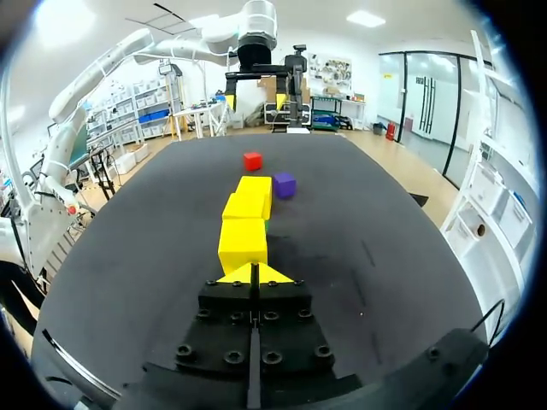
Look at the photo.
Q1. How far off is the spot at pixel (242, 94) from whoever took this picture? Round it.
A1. 360 centimetres

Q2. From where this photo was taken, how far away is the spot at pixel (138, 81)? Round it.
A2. 300 centimetres

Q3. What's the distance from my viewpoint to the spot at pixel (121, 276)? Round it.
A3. 17 centimetres

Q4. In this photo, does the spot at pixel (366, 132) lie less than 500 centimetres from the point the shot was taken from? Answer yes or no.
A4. Yes

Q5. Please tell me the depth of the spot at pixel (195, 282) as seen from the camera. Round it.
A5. 17 centimetres

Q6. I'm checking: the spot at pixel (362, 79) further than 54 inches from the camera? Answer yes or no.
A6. Yes

